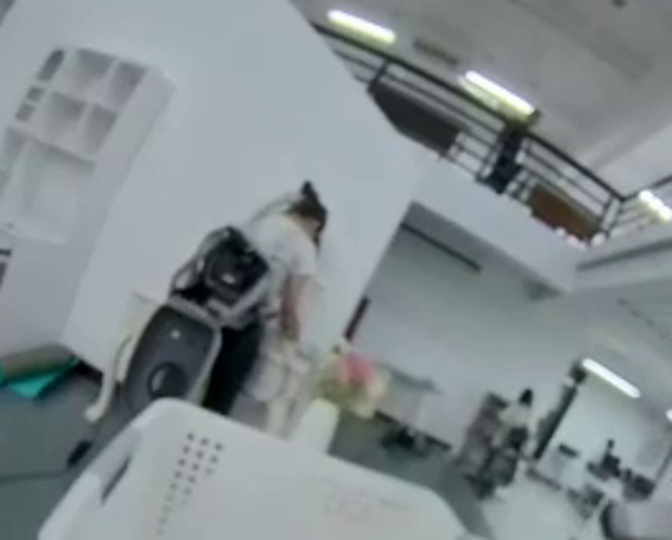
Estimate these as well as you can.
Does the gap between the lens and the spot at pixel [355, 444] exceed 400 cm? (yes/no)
no
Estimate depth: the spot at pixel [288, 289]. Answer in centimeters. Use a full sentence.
The spot at pixel [288, 289] is at a depth of 178.4 cm.
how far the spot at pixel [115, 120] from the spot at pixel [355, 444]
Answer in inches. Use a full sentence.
In the real scene, the spot at pixel [115, 120] and the spot at pixel [355, 444] are separated by 120.2 in, point to point.
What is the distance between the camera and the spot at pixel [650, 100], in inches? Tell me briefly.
The spot at pixel [650, 100] sits 154.0 in from the camera.
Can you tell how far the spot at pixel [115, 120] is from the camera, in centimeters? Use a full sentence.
The range from the camera to the spot at pixel [115, 120] is 230.3 cm.
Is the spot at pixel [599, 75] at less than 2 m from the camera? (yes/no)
no
